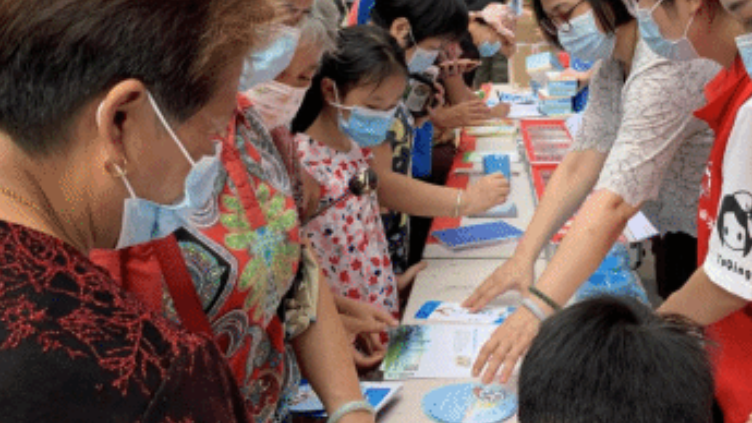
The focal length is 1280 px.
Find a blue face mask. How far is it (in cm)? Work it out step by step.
Pixel: (182, 212)
Edges: (127, 247), (221, 144)
Size in pixels = √((221 - 127)² + (247 - 144)²) = 139 px
Actual size ≈ 14.3 cm
Distance = focal length × actual size / size in pixels = 1280 × 14.3 / 139 = 131.7 cm
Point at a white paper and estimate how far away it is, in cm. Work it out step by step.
Pixel: (434, 352)
Edges: (384, 363), (489, 339)
Size in pixels = √((489 - 384)² + (363 - 339)²) = 108 px
Actual size ≈ 17.4 cm
Distance = focal length × actual size / size in pixels = 1280 × 17.4 / 108 = 206.2 cm
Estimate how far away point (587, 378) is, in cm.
138.4
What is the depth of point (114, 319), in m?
1.076
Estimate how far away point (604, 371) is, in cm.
139.1
